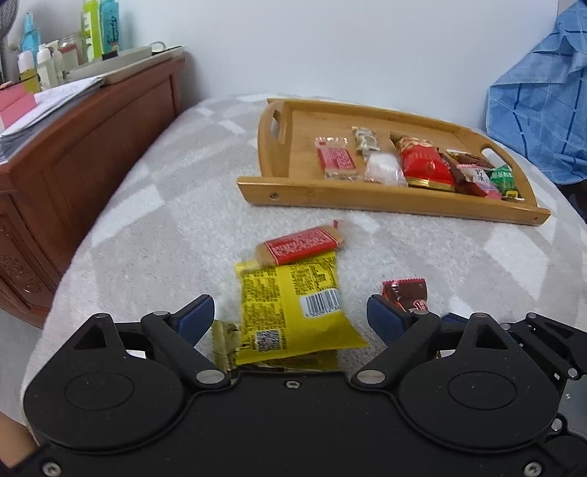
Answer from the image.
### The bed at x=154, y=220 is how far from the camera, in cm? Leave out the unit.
24.6

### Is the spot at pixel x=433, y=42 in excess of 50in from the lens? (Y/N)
N.

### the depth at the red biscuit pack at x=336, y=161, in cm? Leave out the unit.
28.0

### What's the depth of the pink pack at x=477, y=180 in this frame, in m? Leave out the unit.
0.254

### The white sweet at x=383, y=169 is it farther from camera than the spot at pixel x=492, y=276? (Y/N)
Y.

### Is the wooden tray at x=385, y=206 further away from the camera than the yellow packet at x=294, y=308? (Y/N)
Y.

